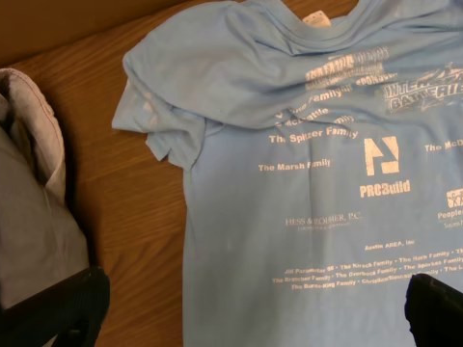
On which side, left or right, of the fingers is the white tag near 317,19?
Going by the photo, right.

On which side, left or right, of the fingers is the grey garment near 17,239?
Going by the photo, left.

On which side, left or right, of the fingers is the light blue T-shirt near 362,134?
Going by the photo, right.

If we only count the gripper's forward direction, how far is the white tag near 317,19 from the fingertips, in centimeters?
31.9 cm forward.

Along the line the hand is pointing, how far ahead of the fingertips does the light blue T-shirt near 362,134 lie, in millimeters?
About 265 mm, forward only.

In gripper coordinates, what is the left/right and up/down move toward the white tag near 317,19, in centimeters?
It's 6.5 cm right and 7.4 cm up in the gripper's frame.

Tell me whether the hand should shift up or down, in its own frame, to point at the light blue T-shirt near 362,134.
Shift down.

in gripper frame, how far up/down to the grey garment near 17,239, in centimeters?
Move the gripper 10.3 cm down.

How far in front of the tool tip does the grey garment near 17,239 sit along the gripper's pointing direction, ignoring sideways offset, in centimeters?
Close to 15.3 cm.

